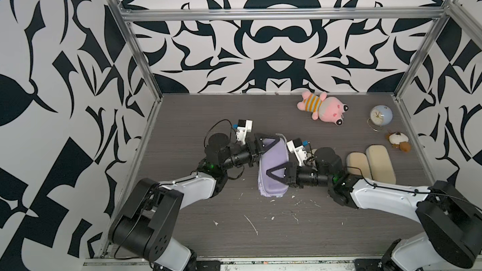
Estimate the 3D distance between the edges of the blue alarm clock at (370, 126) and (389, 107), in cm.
10.9
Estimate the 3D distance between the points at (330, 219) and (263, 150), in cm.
35.7
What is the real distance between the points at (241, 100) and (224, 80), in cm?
12.6
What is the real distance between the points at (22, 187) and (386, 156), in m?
1.088
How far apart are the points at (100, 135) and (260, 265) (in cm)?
68.0
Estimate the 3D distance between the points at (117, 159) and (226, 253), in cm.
53.6
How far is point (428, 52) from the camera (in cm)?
105.9
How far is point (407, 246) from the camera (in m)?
0.599
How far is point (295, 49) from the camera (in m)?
1.092
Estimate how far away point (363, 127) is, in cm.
111.5
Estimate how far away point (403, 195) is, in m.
0.521
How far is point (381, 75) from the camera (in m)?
1.198
